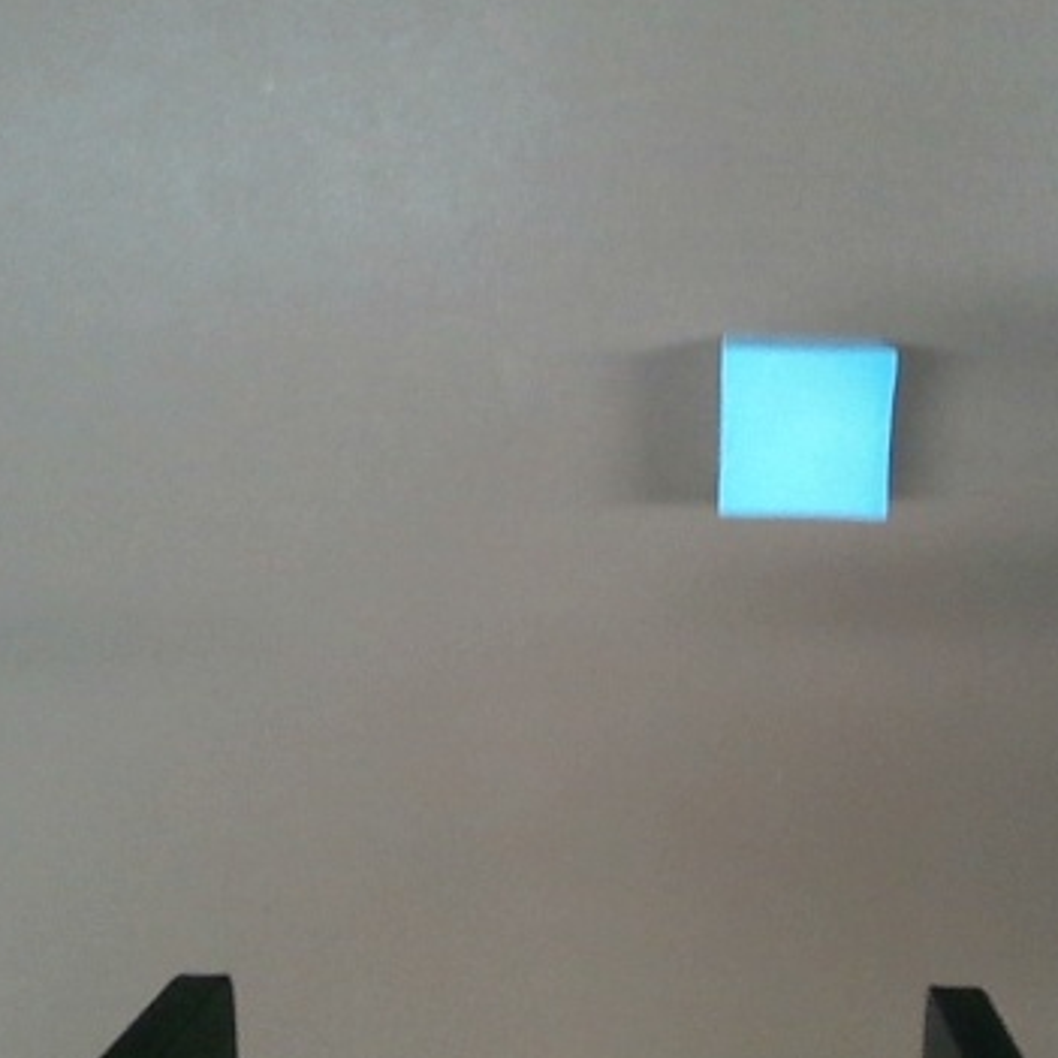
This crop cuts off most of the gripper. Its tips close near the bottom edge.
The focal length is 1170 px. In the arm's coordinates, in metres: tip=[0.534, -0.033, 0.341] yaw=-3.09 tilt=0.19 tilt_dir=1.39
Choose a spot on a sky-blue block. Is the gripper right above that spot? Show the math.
Sky-blue block: pixel (803, 402)
Where the gripper would land: (662, 541)
Offset right in the image: about 0.052 m
Offset up in the image: about 0.062 m
Image right, in the arm's axes = (cos(yaw), sin(yaw)) = (cos(-3.09), sin(-3.09)) = (-0.999, -0.052)
Image up, in the arm's axes = (-sin(yaw), cos(yaw)) = (0.052, -0.999)
Move = offset right * image right + offset up * image up = 0.052 * (-0.999, -0.052) + 0.062 * (0.052, -0.999) = (-0.049, -0.065) m
Target = tip + move = (0.534, -0.033) + (-0.049, -0.065) = (0.485, -0.098) m
Distance to move = sqrt((-0.049)^2 + (-0.065)^2) = 0.081 m
Lined up (within 0.02 m)? 0.081 >= 0.02, so no
